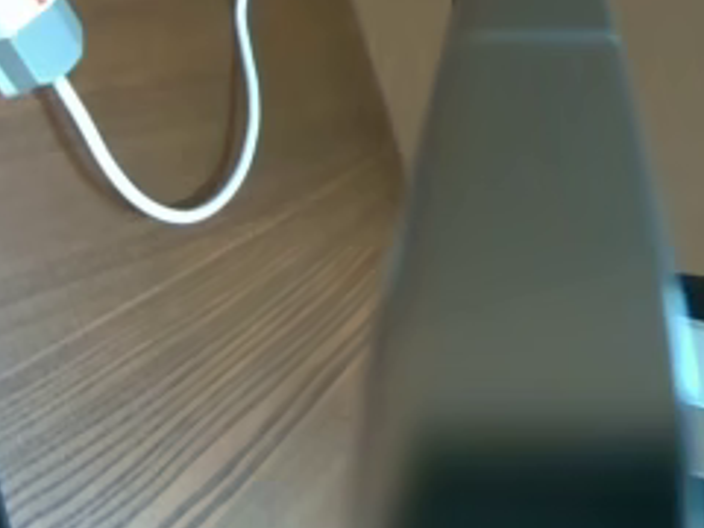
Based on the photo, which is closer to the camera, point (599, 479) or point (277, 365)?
point (599, 479)

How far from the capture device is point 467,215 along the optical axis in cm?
5.8

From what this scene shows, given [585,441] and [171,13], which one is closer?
[585,441]

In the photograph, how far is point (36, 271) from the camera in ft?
1.705

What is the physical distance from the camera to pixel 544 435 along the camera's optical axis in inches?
1.82

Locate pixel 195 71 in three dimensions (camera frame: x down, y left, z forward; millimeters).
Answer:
(-131, 103, 672)

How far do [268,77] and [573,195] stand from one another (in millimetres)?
716

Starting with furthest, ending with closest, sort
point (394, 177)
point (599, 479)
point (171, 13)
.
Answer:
1. point (394, 177)
2. point (171, 13)
3. point (599, 479)

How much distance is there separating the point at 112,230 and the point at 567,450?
21.61 inches

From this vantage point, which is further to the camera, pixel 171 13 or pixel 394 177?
pixel 394 177

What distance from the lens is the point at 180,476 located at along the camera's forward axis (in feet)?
1.913

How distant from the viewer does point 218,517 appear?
0.608m

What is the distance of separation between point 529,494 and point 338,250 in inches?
29.94

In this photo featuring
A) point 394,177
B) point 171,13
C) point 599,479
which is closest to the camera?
point 599,479

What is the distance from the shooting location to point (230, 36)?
718 millimetres

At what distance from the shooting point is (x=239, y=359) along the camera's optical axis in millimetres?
655

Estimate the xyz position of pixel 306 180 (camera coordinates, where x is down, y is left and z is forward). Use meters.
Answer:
(-0.067, 0.033, 0.777)

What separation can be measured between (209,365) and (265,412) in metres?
0.065

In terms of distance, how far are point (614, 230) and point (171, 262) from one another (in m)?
0.570

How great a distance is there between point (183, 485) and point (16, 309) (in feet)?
0.486

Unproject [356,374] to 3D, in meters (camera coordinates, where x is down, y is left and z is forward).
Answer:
(0.088, -0.007, 0.789)

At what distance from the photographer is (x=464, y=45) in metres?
0.075

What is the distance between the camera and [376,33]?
0.928m
